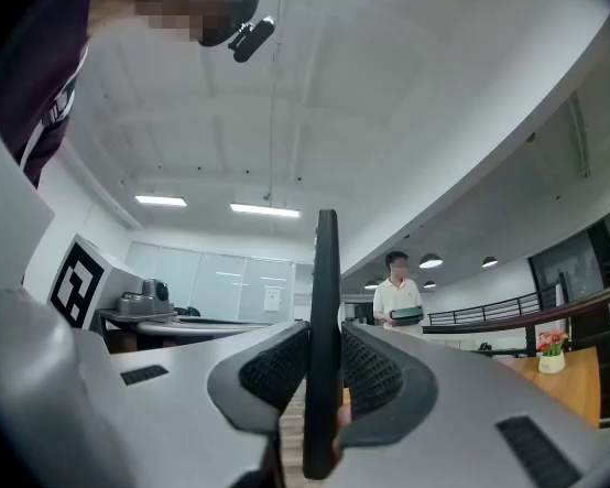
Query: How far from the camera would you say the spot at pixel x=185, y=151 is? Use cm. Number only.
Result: 303.3
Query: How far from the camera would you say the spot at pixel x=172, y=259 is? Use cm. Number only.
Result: 385.8
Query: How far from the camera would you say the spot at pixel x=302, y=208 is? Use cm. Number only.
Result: 465.8
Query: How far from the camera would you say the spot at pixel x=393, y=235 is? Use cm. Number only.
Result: 219.0
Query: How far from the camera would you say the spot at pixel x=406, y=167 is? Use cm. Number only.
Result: 190.3
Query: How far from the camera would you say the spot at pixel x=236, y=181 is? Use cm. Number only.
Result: 357.8
